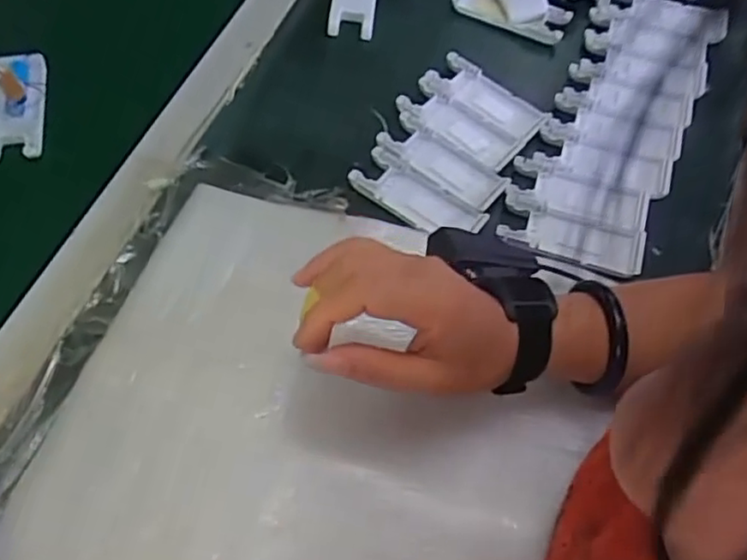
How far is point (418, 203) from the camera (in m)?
0.49
